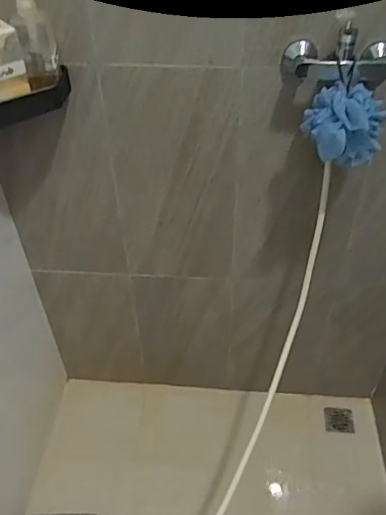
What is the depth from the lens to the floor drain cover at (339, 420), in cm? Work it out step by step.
Edges: (324, 420), (353, 420)
Physical size across the line of sight ≈ 9.8 cm
Size in the image = 353 - 324 = 29 px
Focal length ≈ 490 px
Depth = focal length · physical size / size in the image = 490 · 9.8 / 29 = 165.6 cm
